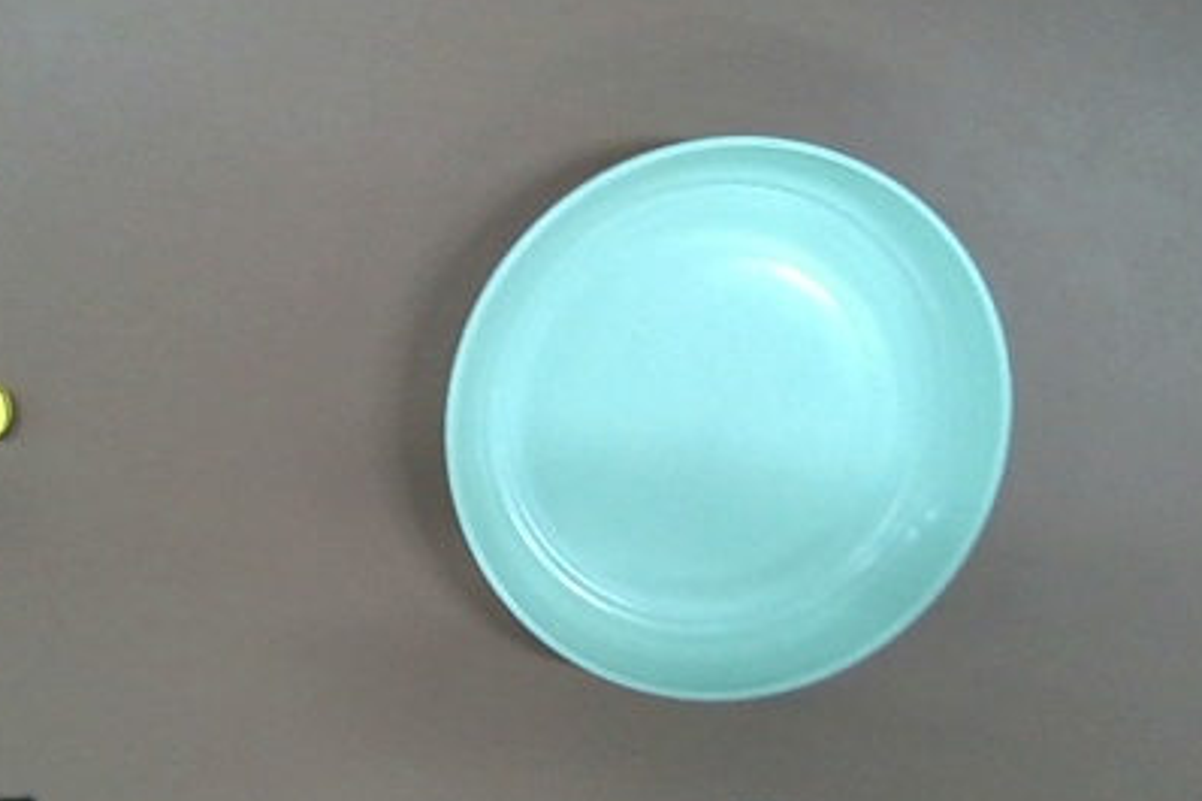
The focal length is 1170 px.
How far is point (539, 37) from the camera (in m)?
0.399
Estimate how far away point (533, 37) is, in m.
0.399
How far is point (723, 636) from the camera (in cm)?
43.3
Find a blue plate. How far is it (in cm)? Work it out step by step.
Position in the image: (735, 385)
Opposite edges: (448, 420), (1010, 420)
Size in the image = 1010 - 448 = 562 px
Real size ≈ 19.7 cm
Depth = focal length * real size / size in the image = 1170 * 19.7 / 562 = 41.0 cm
